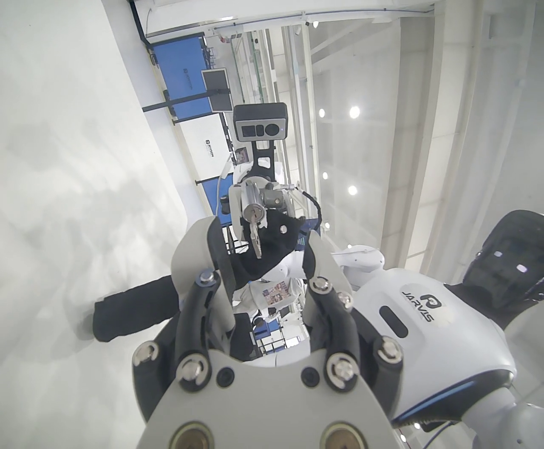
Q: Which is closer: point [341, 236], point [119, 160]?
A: Point [119, 160], by the look of it.
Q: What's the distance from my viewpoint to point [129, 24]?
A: Estimated at 272.0 cm.
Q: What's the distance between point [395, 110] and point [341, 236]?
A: 332.5 cm or so.
